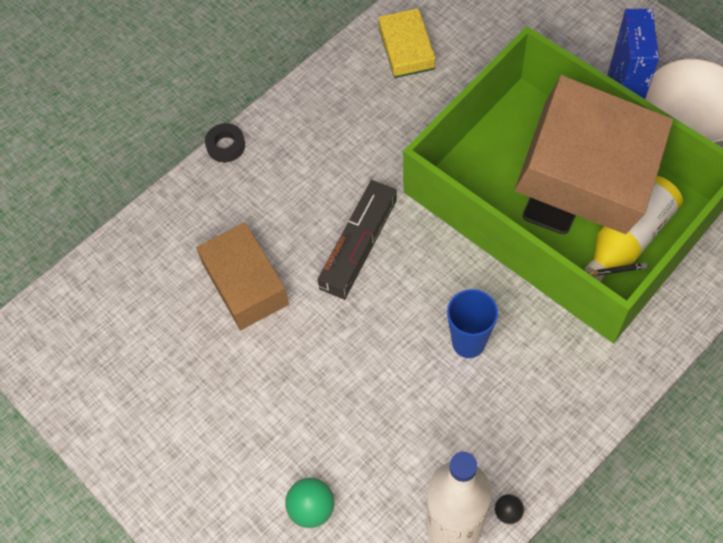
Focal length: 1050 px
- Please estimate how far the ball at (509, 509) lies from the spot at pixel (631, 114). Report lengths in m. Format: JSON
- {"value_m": 0.58}
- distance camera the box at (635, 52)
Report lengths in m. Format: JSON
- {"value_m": 1.53}
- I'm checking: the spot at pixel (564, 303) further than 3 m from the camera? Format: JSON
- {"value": false}
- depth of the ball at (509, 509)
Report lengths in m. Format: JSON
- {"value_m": 1.39}
